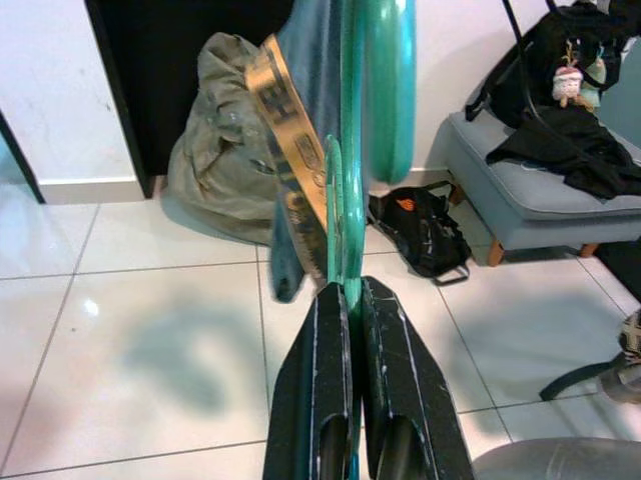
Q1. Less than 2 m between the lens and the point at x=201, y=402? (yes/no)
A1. yes

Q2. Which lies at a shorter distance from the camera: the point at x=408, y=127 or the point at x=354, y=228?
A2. It's the point at x=408, y=127.

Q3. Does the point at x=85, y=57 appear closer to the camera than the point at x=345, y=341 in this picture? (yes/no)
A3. no

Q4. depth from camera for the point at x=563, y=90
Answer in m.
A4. The camera is 1.15 m from the point at x=563, y=90.

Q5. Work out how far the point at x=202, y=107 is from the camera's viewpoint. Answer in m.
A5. Around 1.10 m.

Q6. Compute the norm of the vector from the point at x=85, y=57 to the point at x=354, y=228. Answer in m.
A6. Just about 1.19 m.

